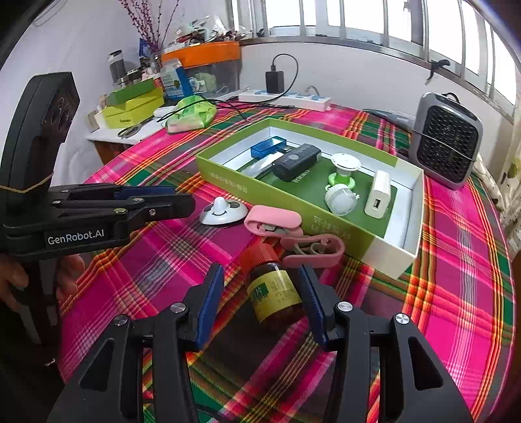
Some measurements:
> If the box at (125,115) rested centered on top of the brown medicine bottle at (275,300), would it hide the brown medicine bottle at (275,300) from a camera looking straight down?
yes
> Which of the image's two halves, right or left, should you print if you want the box at (125,115) in the print?
left
> If the length of the brown medicine bottle at (275,300) is found by multiplying the length of the box at (125,115) by some factor, would a factor smaller than 1 be wrong?
no
